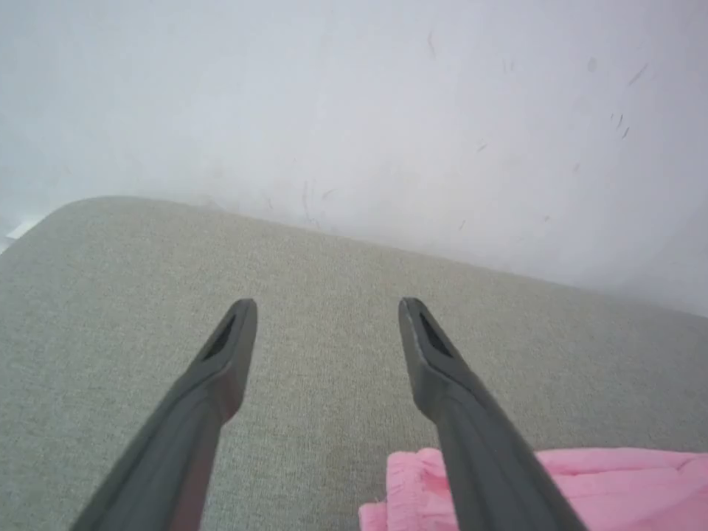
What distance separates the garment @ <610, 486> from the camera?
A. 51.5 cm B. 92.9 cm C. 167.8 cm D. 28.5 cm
D
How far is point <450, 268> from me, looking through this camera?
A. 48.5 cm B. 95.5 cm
A
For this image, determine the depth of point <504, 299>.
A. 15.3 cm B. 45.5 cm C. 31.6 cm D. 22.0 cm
B
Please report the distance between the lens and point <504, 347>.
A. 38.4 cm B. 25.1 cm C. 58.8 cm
A
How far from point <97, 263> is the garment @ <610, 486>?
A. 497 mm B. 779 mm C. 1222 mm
A
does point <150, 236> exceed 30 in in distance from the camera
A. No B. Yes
A
